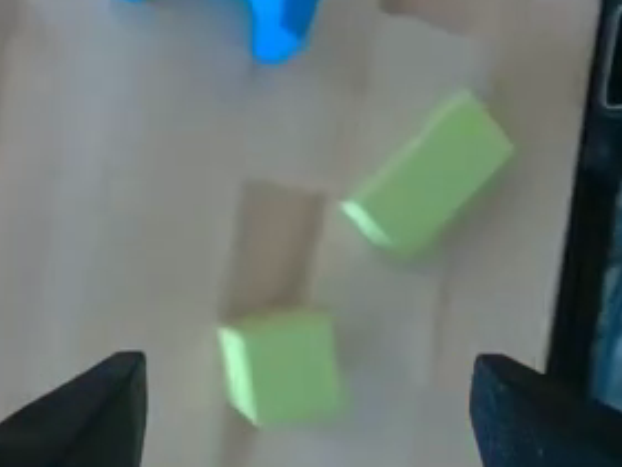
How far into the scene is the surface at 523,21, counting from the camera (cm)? Around 28.2 cm
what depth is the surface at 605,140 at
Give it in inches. Around 11.4 in
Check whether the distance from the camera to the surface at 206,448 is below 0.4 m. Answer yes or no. Yes
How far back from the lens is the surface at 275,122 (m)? Around 0.247 m
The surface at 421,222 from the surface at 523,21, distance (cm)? Around 9.3 cm
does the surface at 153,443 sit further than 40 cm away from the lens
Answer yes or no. No
